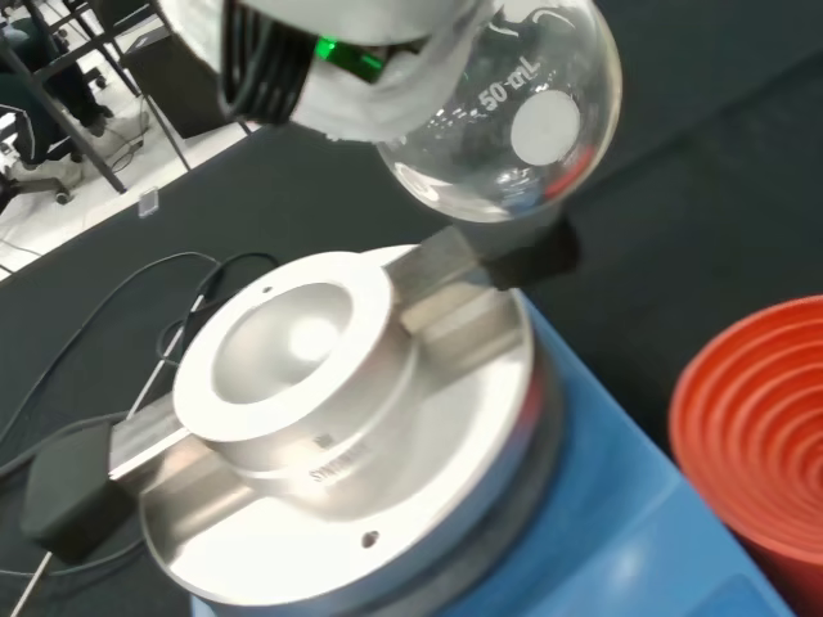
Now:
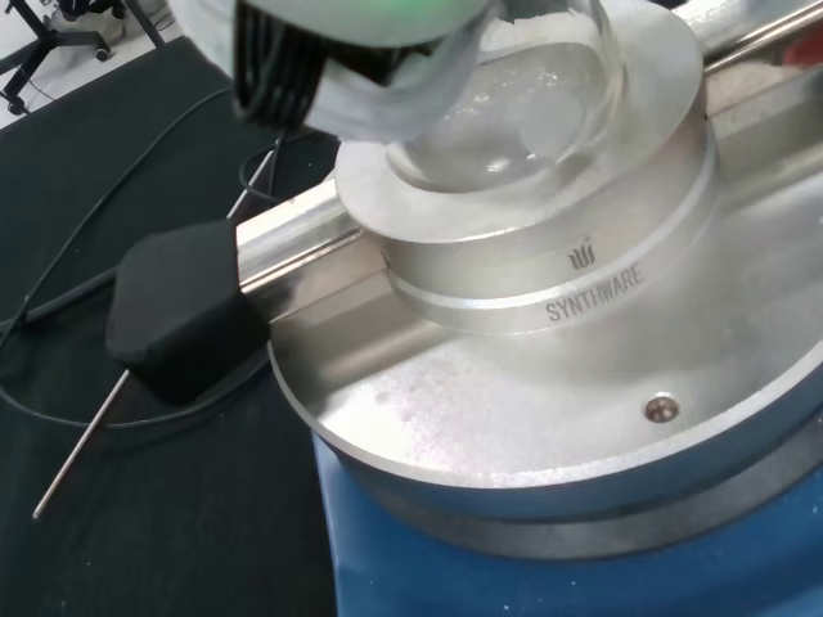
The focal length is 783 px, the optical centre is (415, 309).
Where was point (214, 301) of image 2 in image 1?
[93, 487]
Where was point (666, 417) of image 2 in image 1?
[374, 543]
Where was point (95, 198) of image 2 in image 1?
[41, 369]
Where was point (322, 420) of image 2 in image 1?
[170, 565]
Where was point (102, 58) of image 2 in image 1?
[62, 202]
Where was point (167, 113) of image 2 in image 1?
[103, 287]
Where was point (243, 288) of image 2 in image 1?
[112, 476]
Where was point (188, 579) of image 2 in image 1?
out of view
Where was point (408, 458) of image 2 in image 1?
[223, 586]
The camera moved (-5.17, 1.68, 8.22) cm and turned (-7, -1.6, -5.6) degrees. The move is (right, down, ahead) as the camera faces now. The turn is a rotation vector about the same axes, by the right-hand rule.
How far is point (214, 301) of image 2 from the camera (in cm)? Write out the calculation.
Same point in image 1: (93, 487)
Lens distortion: small
Corrected for the turn = (93, 487) rotated by (7, 1.6, 5.6) degrees = (113, 357)
Disparity in x = 113 - 214 = -101 px
Pixels from centre = 113 - 415 = -302 px
Depth = (focal length * move right - pixels from centre * move ahead) / disparity = (783 * (-5.17) - (-302) * 8.22) / (-101) = (-4048.11 - (-2482.44)) / (-101) = -1565.67 / (-101) = 15.5 cm
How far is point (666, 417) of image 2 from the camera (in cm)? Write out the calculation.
Same point in image 1: (374, 543)
Lens distortion: small
Corrected for the turn = (374, 543) rotated by (7, 1.6, 5.6) degrees = (379, 438)
Disparity in x = 379 - 666 = -287 px
Pixels from centre = 379 - 415 = -36 px
Depth = (focal length * move right - pixels from centre * move ahead) / disparity = (783 * (-5.17) - (-36) * 8.22) / (-287) = (-4048.11 - (-295.92)) / (-287) = -3752.19 / (-287) = 13.1 cm
